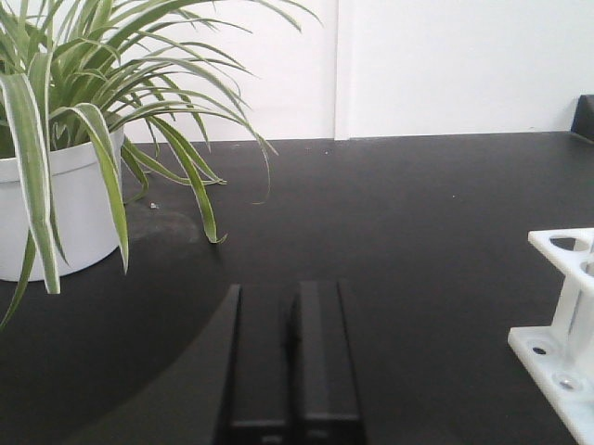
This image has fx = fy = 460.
estimated 3D distance, point column 432, row 56 to point column 25, row 431 ... 77 centimetres.
measured depth of point column 303, row 201 ... 60 centimetres.
range point column 488, row 362 to point column 245, row 50 ... 62 centimetres.
true distance point column 367, row 366 to point column 414, row 131 ... 83 centimetres.
point column 367, row 366 depth (from camera) ... 8 centimetres.
point column 25, row 431 distance from viewpoint ... 29 centimetres.
